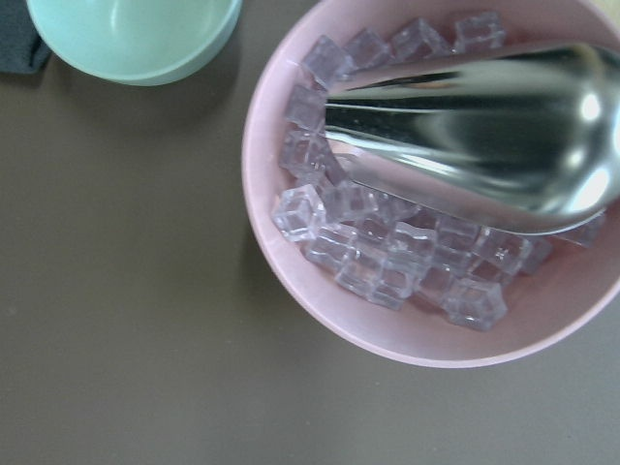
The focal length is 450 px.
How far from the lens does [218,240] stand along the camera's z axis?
1.066ft

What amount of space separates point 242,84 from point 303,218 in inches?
4.92

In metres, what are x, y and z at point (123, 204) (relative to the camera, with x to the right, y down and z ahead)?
(-0.138, -0.019, 0.330)

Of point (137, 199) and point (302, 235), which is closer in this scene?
point (302, 235)

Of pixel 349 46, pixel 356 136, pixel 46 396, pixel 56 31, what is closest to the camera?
pixel 356 136

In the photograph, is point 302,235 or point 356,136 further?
point 302,235

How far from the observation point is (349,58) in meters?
0.262

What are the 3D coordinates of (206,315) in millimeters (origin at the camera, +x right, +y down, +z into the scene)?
(-75, 61, 324)

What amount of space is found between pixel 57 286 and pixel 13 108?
0.140m

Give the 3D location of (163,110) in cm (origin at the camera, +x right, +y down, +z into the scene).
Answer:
(-10.9, -8.9, 33.1)

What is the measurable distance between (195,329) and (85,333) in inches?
3.24

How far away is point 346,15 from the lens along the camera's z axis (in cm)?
25.5

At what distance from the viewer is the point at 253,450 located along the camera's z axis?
12.48 inches

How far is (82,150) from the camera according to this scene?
334 millimetres

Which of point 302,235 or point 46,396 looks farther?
point 46,396

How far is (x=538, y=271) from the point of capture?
0.890 feet

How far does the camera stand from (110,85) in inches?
13.15

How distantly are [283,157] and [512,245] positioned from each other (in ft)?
0.491

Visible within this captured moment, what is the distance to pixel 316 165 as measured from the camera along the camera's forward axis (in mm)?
271

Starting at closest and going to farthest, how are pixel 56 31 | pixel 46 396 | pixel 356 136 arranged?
pixel 356 136 → pixel 56 31 → pixel 46 396

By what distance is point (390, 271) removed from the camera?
0.925 feet

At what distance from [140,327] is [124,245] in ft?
0.202

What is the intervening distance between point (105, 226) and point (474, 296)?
26.1 centimetres
